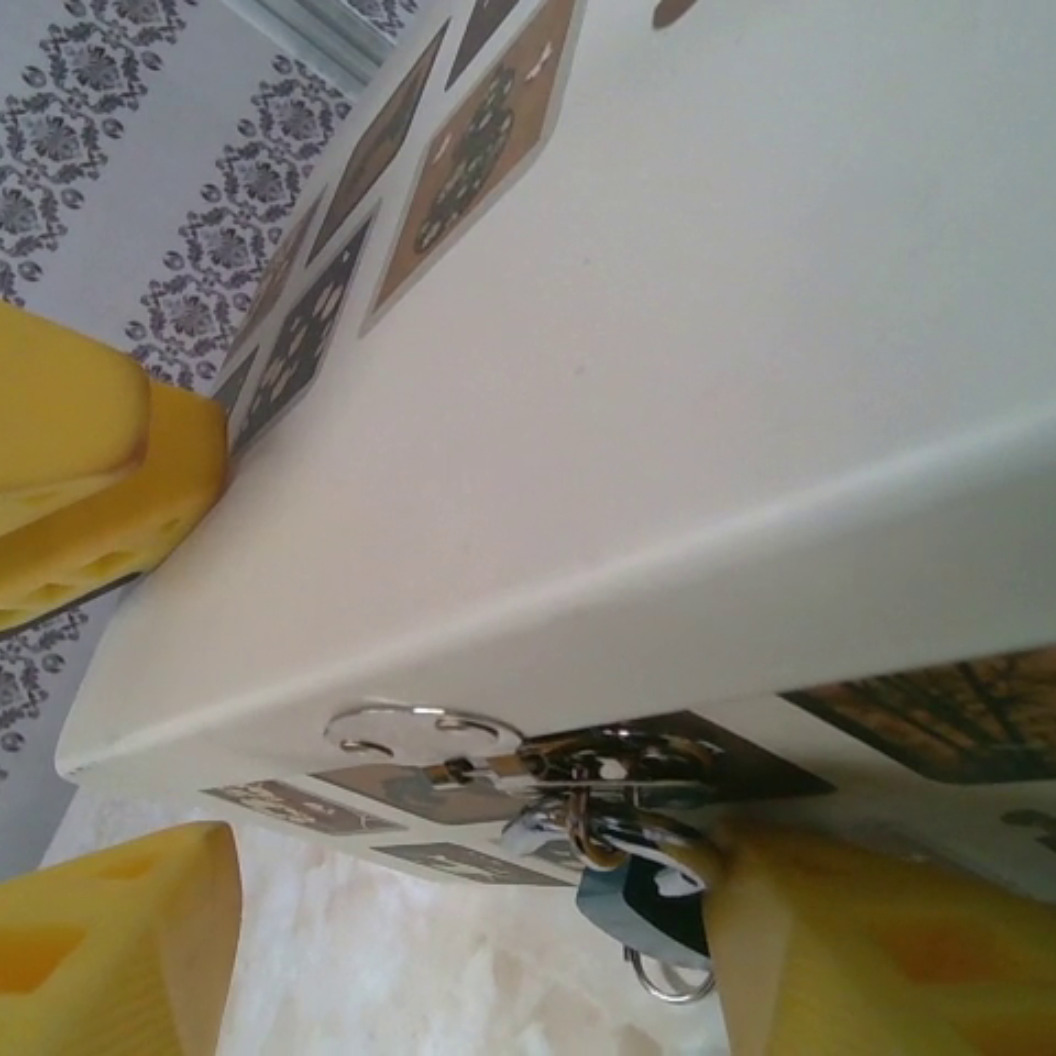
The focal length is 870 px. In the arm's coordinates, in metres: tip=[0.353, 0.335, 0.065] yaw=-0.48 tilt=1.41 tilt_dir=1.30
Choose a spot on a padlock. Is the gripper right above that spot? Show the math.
Padlock: pixel (625, 898)
Spot straight below the gripper: (580, 904)
Gap right in the image ≈ 0.009 m
Gap up in the image ≈ -0.003 m
Image right, in the arm's axes = (cos(yaw), sin(yaw)) = (cos(-0.48), sin(-0.48)) = (0.887, -0.462)
Image up, in the arm's axes = (-sin(yaw), cos(yaw)) = (0.462, 0.887)
Move = gap right × image right + gap up × image up = 0.009 × (0.887, -0.462) + (-0.003) × (0.462, 0.887) = (0.007, -0.007) m
Target = tip + move = (0.353, 0.335) + (0.007, -0.007) = (0.360, 0.328) m
Length of the move = √(0.007² + (-0.007)²) = 0.010 m
Lined up (within 0.02 m)? 0.010 < 0.02, so yes
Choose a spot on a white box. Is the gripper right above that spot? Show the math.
White box: pixel (753, 331)
Spot straight below the gripper: (580, 904)
Gap right in the image ≈ 0.061 m
Gap up in the image ≈ -0.005 m, ignoring height (the point only appears above the landing spot because of the viewpoint)
Image right, in the arm's axes = (cos(yaw), sin(yaw)) = (cos(-0.48), sin(-0.48)) = (0.887, -0.462)
Image up, in the arm's axes = (-sin(yaw), cos(yaw)) = (0.462, 0.887)
Move = gap right × image right + gap up × image up = 0.061 × (0.887, -0.462) + (-0.005) × (0.462, 0.887) = (0.052, -0.033) m
Target = tip + move = (0.353, 0.335) + (0.052, -0.033) = (0.405, 0.302) m
Length of the move = √(0.052² + (-0.033)²) = 0.062 m
Lined up (within 0.02 m)? 0.062 ≥ 0.02, so no
